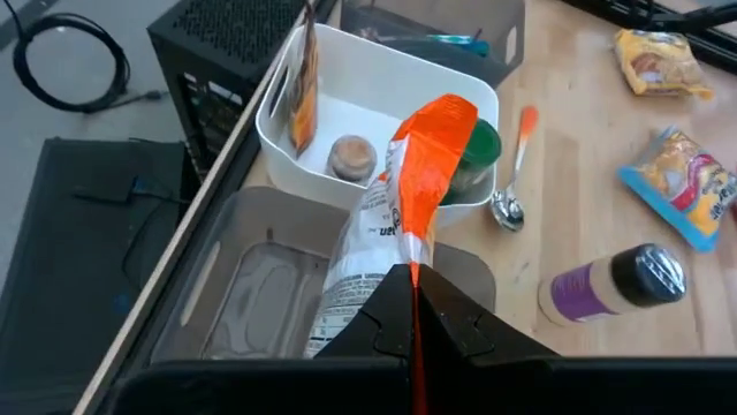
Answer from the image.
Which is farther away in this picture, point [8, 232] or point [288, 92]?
point [8, 232]

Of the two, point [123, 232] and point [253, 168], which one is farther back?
point [123, 232]

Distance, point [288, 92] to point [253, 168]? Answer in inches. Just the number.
3.0

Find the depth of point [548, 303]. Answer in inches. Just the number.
13.6

